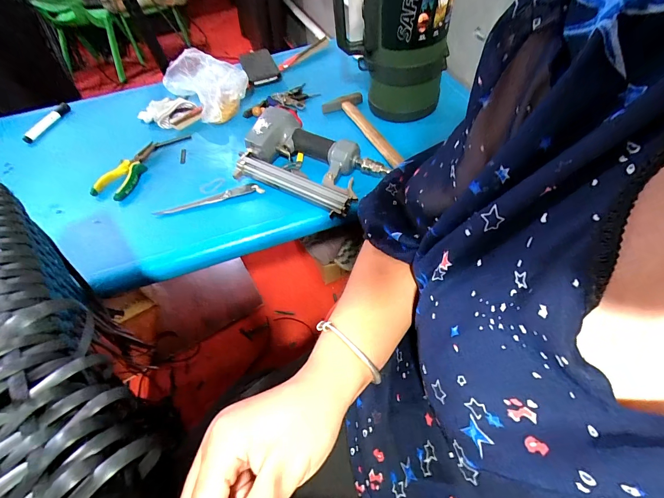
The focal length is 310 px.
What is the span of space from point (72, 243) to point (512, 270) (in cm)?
62.6

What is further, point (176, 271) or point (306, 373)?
point (176, 271)

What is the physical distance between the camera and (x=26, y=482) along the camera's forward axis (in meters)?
0.165

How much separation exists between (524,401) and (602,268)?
80 mm

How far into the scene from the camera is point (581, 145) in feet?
0.499

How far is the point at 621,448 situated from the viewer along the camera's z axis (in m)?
0.129

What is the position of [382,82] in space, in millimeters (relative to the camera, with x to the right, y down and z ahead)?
(96, -316, 588)

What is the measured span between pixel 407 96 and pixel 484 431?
1.934 feet

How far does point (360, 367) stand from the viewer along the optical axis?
0.231m

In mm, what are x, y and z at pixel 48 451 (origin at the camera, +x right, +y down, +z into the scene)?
(-157, 112, 171)

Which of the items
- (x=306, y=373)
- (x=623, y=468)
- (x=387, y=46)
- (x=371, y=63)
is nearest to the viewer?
(x=623, y=468)

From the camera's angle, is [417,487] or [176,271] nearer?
[417,487]

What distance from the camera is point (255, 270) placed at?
1043 mm

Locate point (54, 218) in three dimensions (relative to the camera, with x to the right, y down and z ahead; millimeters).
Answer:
(-495, -54, 551)

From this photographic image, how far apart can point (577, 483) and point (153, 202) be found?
24.37 inches

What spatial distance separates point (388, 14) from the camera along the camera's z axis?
49.7 cm

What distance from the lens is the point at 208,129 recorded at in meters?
0.678

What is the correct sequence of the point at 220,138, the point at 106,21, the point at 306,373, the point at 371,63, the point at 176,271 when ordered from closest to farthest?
the point at 306,373 → the point at 176,271 → the point at 371,63 → the point at 220,138 → the point at 106,21

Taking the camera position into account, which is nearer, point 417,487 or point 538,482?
point 538,482

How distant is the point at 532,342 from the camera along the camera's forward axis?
0.519 feet

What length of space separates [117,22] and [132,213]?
2.332 m

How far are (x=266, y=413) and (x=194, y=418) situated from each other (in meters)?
0.790

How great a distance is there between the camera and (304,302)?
109.1cm
